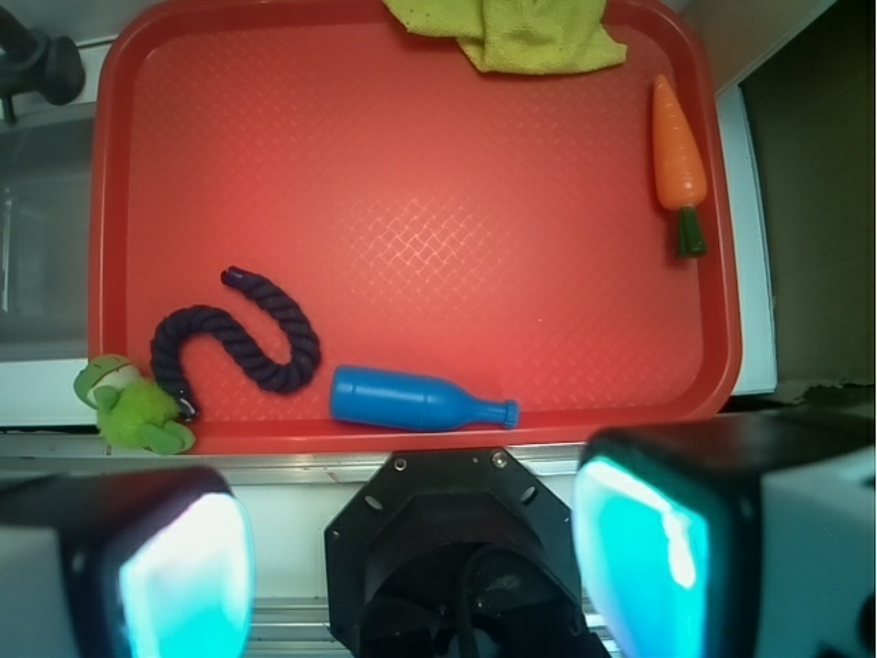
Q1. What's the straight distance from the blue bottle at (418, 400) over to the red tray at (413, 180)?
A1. Best guess: 5 inches.

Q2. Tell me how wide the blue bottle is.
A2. Roughly 1 inch.

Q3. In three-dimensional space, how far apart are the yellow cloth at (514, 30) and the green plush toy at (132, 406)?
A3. About 12 inches.

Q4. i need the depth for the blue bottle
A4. The blue bottle sits about 10 inches away.

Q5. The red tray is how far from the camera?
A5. Depth: 11 inches.

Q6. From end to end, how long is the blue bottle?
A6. I make the blue bottle about 4 inches.

